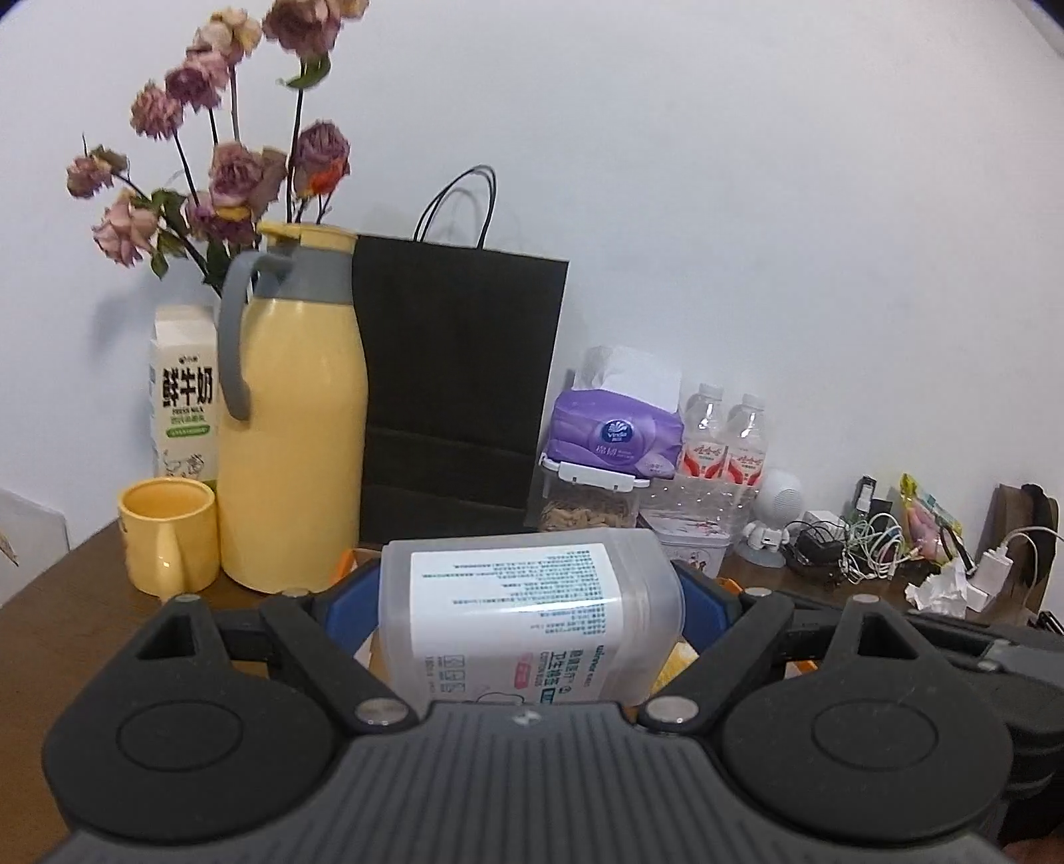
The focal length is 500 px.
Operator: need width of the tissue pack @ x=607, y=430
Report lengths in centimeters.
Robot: ~7.9 cm
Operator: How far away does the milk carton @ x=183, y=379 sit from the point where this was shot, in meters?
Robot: ~0.413 m
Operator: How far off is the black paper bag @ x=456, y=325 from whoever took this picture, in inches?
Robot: ~19.4 in
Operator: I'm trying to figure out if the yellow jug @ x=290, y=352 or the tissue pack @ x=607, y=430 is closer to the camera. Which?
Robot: the yellow jug
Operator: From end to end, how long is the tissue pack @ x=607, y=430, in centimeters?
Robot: ~13.6 cm
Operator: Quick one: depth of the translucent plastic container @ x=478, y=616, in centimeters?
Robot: ~11.0 cm
